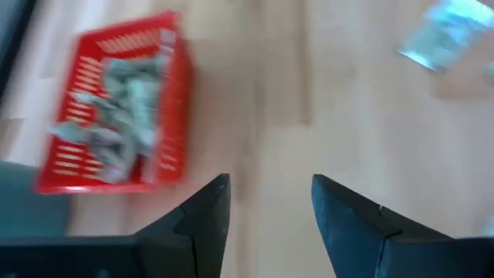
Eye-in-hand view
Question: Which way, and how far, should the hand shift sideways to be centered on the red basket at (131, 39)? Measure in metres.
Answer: Around 0.122 metres to the left.

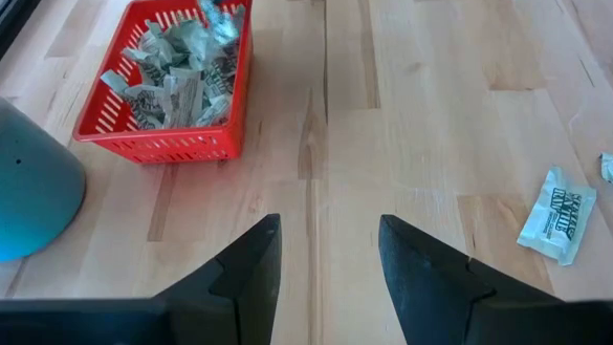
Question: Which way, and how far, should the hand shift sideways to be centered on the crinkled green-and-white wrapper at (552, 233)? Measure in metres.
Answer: Around 0.145 metres to the right.

